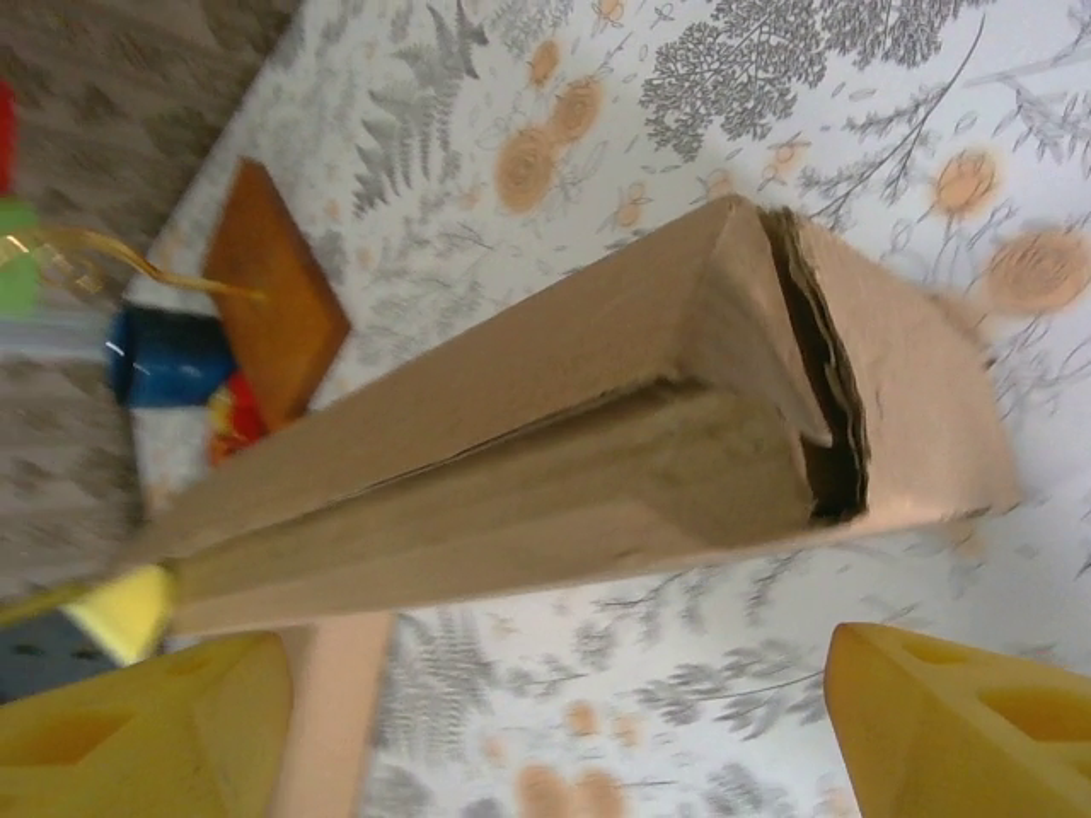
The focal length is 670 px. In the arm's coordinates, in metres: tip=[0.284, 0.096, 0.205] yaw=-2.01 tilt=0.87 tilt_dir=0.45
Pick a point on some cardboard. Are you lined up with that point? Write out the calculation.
Cardboard: at (756, 353)
Going straight down, the gripper lands at: (918, 528)
Gap right in the picture ≈ 0.021 m, ignoring height (the point only appears left of the landing spot because of the viewpoint)
Gap up in the picture ≈ 0.043 m
Picture right, in the arm's axes = (cos(yaw), sin(yaw)) = (cos(-2.01), sin(-2.01)) = (-0.425, -0.905)
Picture up, in the arm's axes = (-sin(yaw), cos(yaw)) = (0.905, -0.425)
Move = gap right × picture right + gap up × picture up = 0.021 × (-0.425, -0.905) + 0.043 × (0.905, -0.425) = (0.030, -0.037) m
New position = tip + move = (0.284, 0.096) + (0.030, -0.037) = (0.314, 0.059) m
Length of the move = √(0.030² + (-0.037)²) = 0.048 m
Lined up (within 0.02 m)? 0.048 ≥ 0.02, so no
